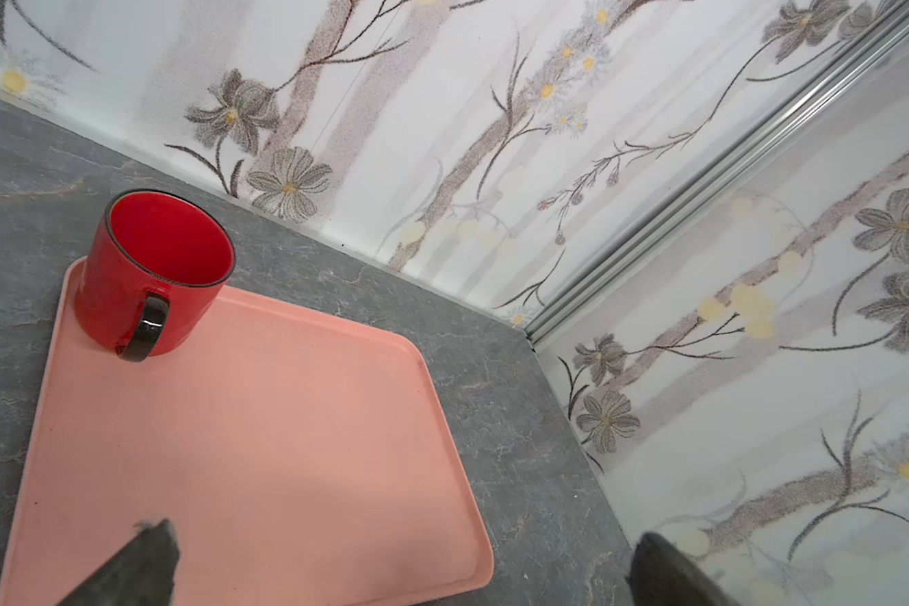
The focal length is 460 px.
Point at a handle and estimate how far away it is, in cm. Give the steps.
Position in the image: (133, 352)
Endpoints: (129, 360), (162, 297)
Apparent span = sqrt((162 - 129)**2 + (360 - 297)**2) = 71 px
Physical span ~ 4.2 cm
Depth = focal length * physical span / apparent span = 460 * 4.2 / 71 = 27.2 cm
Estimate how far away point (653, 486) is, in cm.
74.4
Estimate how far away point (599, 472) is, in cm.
81.0
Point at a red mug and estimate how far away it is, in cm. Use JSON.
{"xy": [155, 249], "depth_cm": 36.3}
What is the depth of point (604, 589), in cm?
55.4
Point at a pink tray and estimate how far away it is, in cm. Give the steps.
Position in the image: (274, 435)
Endpoints: (29, 452), (486, 536)
Apparent span = sqrt((486 - 29)**2 + (536 - 452)**2) = 465 px
Physical span ~ 38.6 cm
Depth = focal length * physical span / apparent span = 460 * 38.6 / 465 = 38.2 cm
